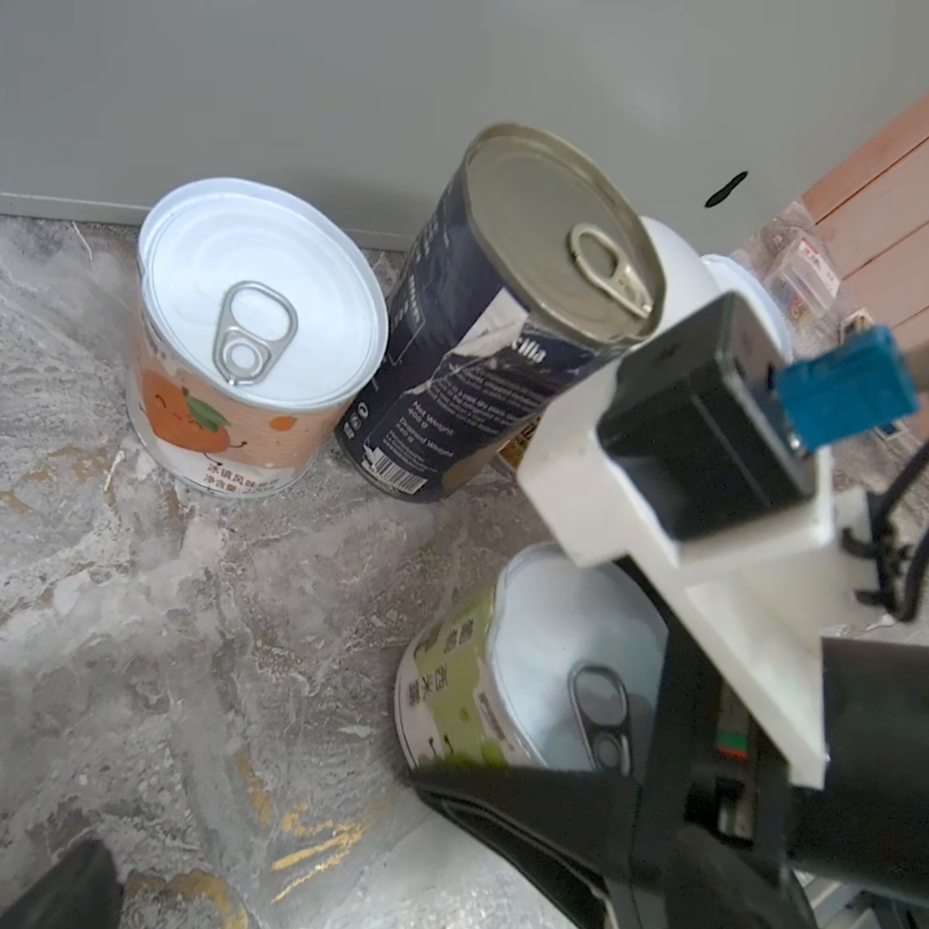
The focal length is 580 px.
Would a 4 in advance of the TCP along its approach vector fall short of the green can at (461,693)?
no
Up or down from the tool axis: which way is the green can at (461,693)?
down
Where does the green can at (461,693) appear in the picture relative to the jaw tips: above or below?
above
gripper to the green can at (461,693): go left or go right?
right
